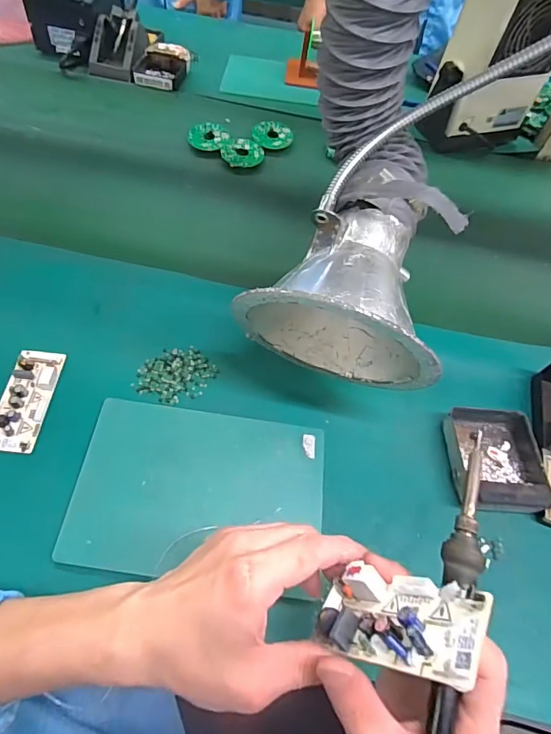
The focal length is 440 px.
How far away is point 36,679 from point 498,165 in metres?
0.87

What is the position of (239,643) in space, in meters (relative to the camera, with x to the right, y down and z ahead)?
(-0.019, 0.139, 0.244)

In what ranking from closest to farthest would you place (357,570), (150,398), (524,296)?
(357,570) → (150,398) → (524,296)

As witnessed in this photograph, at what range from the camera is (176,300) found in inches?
20.24

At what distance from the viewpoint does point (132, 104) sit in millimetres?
675

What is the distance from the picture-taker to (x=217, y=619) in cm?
24.1

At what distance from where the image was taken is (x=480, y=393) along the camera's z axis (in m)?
0.52

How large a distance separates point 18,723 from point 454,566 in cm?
46.3

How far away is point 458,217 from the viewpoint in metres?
0.34

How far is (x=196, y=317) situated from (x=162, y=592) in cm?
30.7

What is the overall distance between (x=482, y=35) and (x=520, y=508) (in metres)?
0.61

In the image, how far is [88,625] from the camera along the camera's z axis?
0.839 ft

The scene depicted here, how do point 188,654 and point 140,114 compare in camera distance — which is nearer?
point 188,654

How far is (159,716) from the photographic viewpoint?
48.4cm

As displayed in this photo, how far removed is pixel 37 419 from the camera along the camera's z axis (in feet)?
1.39

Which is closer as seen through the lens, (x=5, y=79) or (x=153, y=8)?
(x=5, y=79)

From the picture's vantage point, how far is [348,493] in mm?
431

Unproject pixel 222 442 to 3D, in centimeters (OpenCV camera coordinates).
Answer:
(-5.2, 7.0, 43.5)

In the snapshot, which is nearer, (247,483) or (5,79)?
(247,483)

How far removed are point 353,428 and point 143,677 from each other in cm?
28.2

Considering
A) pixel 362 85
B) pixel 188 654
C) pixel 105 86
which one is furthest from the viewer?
pixel 105 86

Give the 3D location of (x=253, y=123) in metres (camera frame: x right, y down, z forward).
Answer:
(-0.036, -0.403, 0.686)

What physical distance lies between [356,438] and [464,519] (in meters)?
0.18
